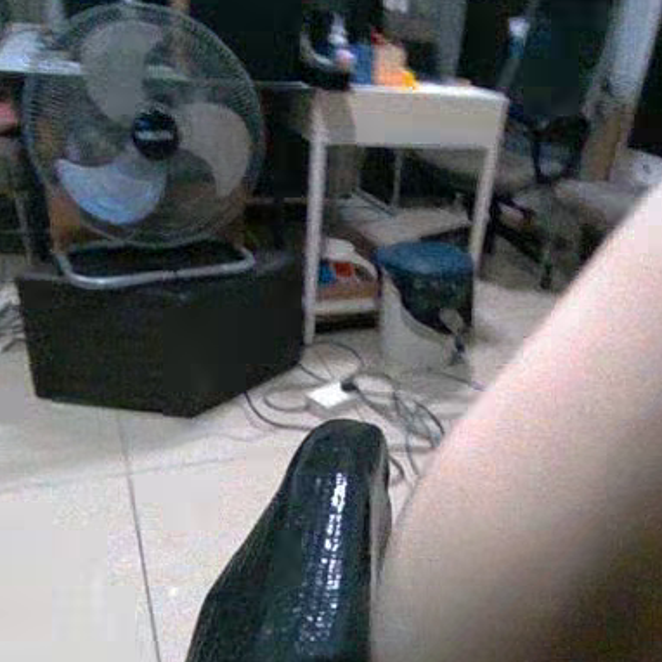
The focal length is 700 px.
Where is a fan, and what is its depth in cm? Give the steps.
Pixel: (144, 130)
Edge pixels: (29, 154), (262, 128)
Apparent span = sqrt((262 - 29)^2 + (154 - 128)^2) = 234 px
Actual span ≈ 39.8 cm
Distance = focal length * actual span / apparent span = 700 * 39.8 / 234 = 119.1 cm
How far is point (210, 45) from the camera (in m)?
1.197
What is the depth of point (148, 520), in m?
1.124
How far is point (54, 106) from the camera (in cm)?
115.8
